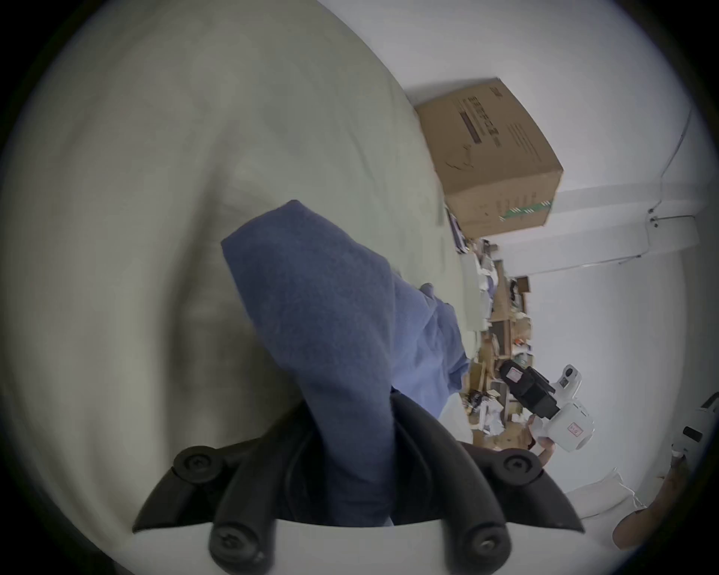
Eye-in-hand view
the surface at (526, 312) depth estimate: 239.7 centimeters
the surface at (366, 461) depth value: 6.1 centimeters
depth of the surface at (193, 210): 8.4 centimeters
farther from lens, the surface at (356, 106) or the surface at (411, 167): The surface at (411, 167)
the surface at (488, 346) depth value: 151.4 centimeters
